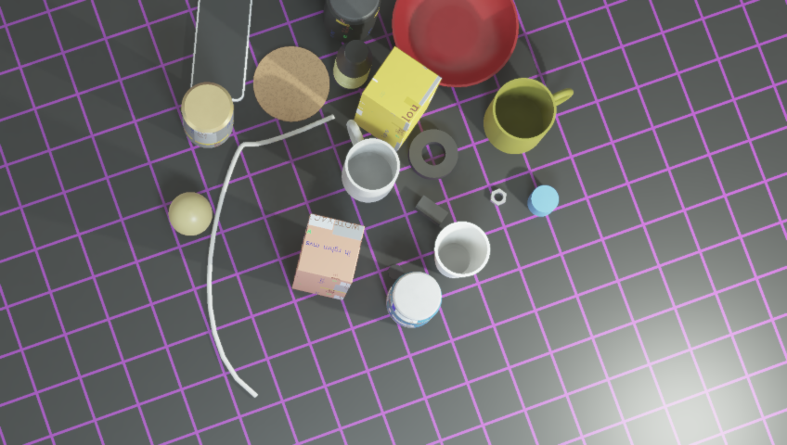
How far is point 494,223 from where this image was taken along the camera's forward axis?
9.584ft

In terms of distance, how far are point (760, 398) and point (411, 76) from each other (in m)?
0.650

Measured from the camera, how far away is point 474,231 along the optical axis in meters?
2.820

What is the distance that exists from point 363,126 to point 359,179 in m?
0.070

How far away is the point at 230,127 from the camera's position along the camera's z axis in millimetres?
2855

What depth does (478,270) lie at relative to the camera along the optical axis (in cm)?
279.8

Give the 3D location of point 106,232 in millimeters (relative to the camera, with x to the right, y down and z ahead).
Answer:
(-377, 13, 2881)

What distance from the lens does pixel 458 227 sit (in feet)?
9.259

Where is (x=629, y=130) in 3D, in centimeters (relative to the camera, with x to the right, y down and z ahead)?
(31.7, -12.4, 295.2)

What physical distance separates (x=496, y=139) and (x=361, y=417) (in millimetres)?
406

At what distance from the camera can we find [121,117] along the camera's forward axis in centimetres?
290.3

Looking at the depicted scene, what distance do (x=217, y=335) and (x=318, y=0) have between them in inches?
18.49

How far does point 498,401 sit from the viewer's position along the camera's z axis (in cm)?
289.0

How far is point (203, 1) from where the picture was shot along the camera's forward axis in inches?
115.11

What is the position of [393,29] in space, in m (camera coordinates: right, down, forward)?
(0.001, -0.256, 2.904)

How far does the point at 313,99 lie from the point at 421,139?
0.506ft

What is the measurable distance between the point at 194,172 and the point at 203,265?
12.4 cm

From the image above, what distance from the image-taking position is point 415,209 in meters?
2.914
